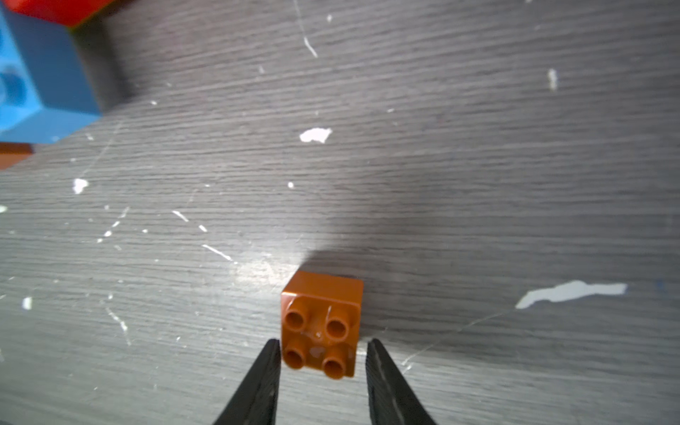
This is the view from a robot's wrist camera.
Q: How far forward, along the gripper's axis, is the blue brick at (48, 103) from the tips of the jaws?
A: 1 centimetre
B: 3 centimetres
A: B: 3 centimetres
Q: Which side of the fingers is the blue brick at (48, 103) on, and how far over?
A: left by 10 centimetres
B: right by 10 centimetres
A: A: left by 10 centimetres
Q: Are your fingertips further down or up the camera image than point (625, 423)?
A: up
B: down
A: A: up
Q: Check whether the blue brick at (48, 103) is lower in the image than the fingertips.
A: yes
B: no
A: B: no
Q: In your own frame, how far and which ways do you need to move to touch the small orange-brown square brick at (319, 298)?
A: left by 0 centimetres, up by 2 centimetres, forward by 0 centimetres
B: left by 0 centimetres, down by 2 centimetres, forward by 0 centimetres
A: A: left by 0 centimetres, up by 2 centimetres, forward by 0 centimetres
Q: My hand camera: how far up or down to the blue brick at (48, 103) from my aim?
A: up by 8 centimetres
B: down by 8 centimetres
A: A: up by 8 centimetres
